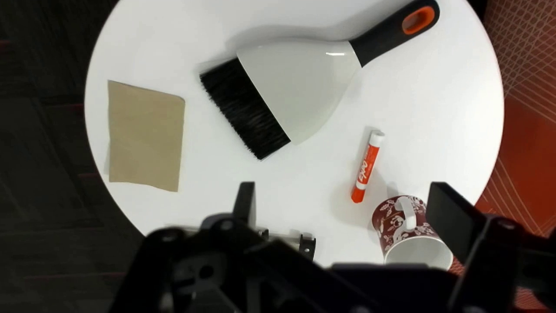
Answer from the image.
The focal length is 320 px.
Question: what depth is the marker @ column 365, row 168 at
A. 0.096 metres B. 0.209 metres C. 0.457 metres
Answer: C. 0.457 metres

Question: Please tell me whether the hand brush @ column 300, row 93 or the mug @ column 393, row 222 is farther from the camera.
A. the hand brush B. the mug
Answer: B. the mug

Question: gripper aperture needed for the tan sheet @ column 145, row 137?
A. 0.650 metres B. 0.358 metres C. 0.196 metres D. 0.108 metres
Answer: D. 0.108 metres

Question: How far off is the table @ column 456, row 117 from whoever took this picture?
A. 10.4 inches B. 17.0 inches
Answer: B. 17.0 inches

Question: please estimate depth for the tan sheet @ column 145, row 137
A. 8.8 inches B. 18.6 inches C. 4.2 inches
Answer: B. 18.6 inches

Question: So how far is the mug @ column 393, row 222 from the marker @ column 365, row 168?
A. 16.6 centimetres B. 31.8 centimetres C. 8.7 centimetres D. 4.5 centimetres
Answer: C. 8.7 centimetres

